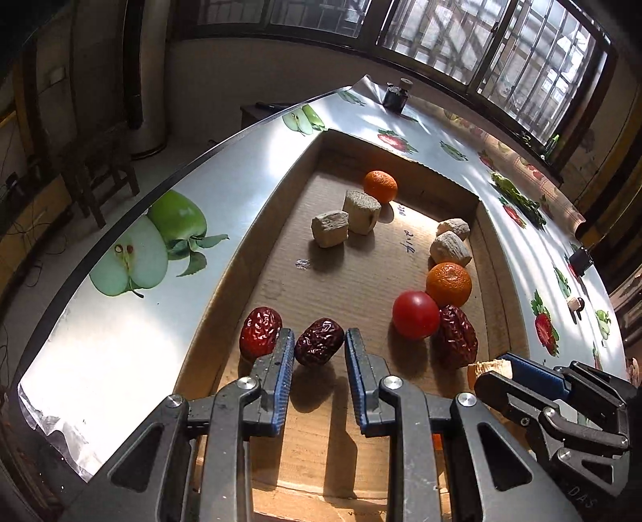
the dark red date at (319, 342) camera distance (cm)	11.7
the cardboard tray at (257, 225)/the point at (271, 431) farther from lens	cardboard tray at (257, 225)
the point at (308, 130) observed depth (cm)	28.6
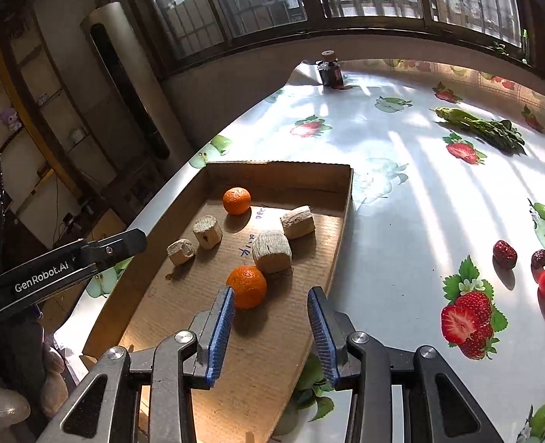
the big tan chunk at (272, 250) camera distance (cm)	19.5
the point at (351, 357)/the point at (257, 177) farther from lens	point at (257, 177)
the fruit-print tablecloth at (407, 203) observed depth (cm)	22.7
